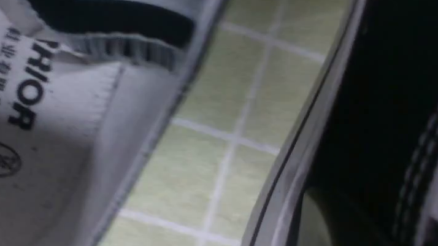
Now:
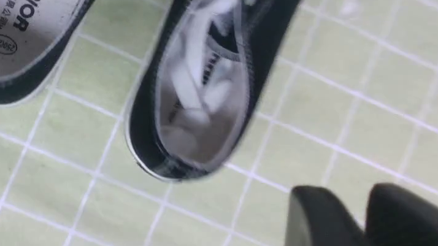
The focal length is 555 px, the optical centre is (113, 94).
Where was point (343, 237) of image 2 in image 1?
on the gripper
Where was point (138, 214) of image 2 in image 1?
out of view
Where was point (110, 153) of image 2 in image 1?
out of view
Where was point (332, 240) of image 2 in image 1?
on the gripper
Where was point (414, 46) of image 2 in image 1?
out of view
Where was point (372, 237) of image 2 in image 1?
on the gripper
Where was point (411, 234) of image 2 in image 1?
on the gripper
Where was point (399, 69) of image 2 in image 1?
out of view
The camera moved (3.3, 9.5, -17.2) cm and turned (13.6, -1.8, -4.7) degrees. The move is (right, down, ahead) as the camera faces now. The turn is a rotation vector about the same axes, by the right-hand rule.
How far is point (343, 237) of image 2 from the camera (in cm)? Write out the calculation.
In image 1: it moves with the camera, so can't triangulate
Depth ≈ 9.1 cm
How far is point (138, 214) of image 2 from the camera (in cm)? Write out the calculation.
In image 1: out of view, so can't triangulate
Depth ≈ 37.2 cm
